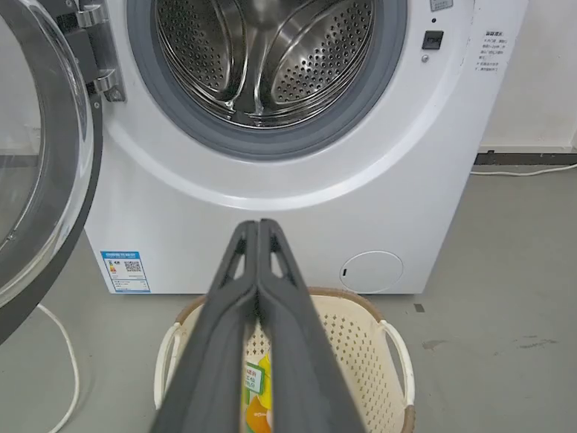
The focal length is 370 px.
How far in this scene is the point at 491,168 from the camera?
115.6cm

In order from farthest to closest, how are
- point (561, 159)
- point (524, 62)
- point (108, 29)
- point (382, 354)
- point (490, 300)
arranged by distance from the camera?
point (561, 159) > point (524, 62) > point (490, 300) > point (382, 354) > point (108, 29)

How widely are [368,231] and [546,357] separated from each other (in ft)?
1.28

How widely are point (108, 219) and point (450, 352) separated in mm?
627

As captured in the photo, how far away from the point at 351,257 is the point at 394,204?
127 millimetres

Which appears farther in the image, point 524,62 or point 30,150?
point 524,62

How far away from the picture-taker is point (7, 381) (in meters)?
0.57

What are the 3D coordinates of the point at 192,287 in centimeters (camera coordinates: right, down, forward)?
(-18.2, 13.4, 67.4)

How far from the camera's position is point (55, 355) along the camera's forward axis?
60.8 cm

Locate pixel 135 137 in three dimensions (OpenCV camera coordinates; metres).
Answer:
(-0.221, -0.114, 0.506)

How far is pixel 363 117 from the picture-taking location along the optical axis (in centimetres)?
50.8

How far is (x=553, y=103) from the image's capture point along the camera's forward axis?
1054 millimetres

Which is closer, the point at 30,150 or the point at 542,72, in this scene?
the point at 30,150

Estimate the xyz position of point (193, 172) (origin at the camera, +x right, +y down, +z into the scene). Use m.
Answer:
(-0.147, -0.066, 0.545)

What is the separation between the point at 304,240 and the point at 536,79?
87.4 cm

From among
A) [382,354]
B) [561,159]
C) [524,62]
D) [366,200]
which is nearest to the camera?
[382,354]

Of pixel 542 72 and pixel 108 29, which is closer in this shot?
pixel 108 29

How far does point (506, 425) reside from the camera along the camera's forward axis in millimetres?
555

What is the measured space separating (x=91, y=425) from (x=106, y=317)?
0.20 meters

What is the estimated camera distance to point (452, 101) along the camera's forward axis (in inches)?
18.75

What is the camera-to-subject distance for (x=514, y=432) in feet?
1.79

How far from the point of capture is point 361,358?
0.55 m

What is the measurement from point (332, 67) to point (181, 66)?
0.712 ft
